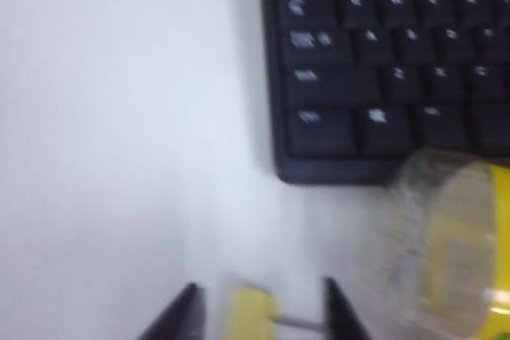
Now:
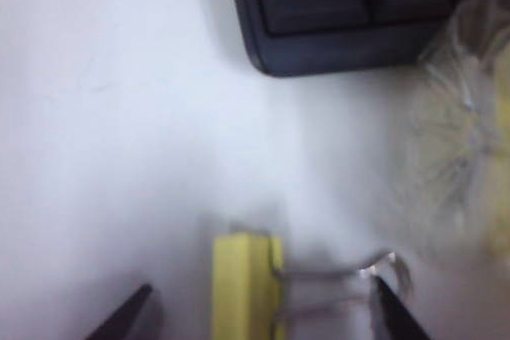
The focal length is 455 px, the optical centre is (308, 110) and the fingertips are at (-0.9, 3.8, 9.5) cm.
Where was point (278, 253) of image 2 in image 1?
[274, 307]
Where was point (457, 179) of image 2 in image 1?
[398, 269]
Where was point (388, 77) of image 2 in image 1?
[367, 193]
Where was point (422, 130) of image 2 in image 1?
[384, 232]
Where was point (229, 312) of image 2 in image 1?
out of view
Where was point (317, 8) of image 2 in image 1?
[323, 142]
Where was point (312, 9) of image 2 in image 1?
[320, 143]
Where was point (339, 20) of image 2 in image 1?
[337, 152]
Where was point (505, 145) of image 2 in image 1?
[423, 252]
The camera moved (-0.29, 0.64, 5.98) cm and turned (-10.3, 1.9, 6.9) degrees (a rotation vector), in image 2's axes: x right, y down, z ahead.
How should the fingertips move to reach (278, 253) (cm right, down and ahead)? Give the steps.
In image 1: (274, 307)
Lens distortion: small
Without the rotation = (274, 307) rotated by (10.3, -1.9, -6.9) degrees = (279, 220)
Shift in y = 220 - 253 = -33 px
Pixels from centre = 220 - 110 = 110 px
Depth = (focal length * move down - pixels from centre * move ahead) / shift = (455 * 0.64 - 110 * 5.98) / (-33) = (291.2 - 657.8) / (-33) = -366.6 / (-33) = 11.1 cm
Right of the camera = (x - centre x) * depth / focal length = (278 - 308) * 11.1 / 455 = -0.7 cm
Down from the camera = (y - centre y) * depth / focal length = (253 - 110) * 11.1 / 455 = 3.5 cm
Offset = (right, down, depth) - fingertips = (-0.7, 3.5, 11.1) - (-0.9, 3.8, 9.5) = (0.2, -0.3, 1.6) cm
Between the fingers? no
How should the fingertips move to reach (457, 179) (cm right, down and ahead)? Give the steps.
In image 1: (398, 269)
Lens distortion: small
Without the rotation = (398, 269) rotated by (10.3, -1.9, -6.9) degrees = (392, 171)
Shift in x = 392 - 457 = -65 px
Pixels from centre = 392 - 308 = 84 px
Depth = (focal length * move right - pixels from centre * move ahead) / shift = (455 * (-0.29) - 84 * 5.98) / (-65) = (-131.95 - 502.32) / (-65) = -634.27 / (-65) = 9.8 cm
Right of the camera = (x - centre x) * depth / focal length = (457 - 308) * 9.8 / 455 = 3.2 cm
Down from the camera = (y - centre y) * depth / focal length = (179 - 110) * 9.8 / 455 = 1.5 cm
Offset = (right, down, depth) - fingertips = (3.2, 1.5, 9.8) - (-0.9, 3.8, 9.5) = (4.1, -2.3, 0.3) cm
Between the fingers? no
